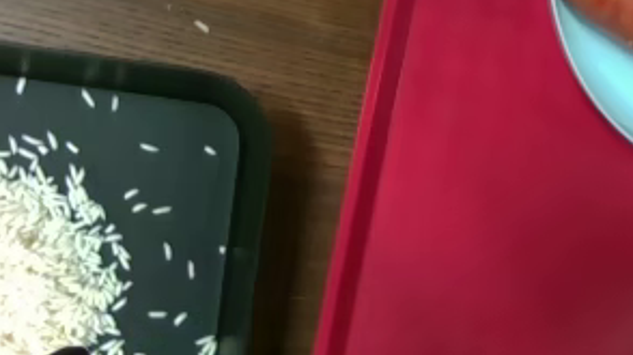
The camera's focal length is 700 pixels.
Operator: Would the spot at (x=76, y=108) be more than 400 mm from the camera in this shot?
Robot: No
Operator: what depth is the spot at (x=386, y=16) at
Robot: Looks like 272 mm.
Operator: What depth would a depth sensor at the camera report for the spot at (x=444, y=87)?
Robot: Around 285 mm.
Operator: depth of the spot at (x=446, y=257)
Robot: Maybe 291 mm.
Operator: Quick one: depth of the spot at (x=113, y=164)?
Robot: 274 mm or so.
Operator: What's the camera's distance to the spot at (x=470, y=63)?
Robot: Around 285 mm.
Operator: Judging from the image, how far is the spot at (x=470, y=63) from the spot at (x=76, y=108)?
Robot: Around 152 mm.
Operator: Estimate how far from the lens the spot at (x=349, y=300) is.
Robot: About 287 mm from the camera.
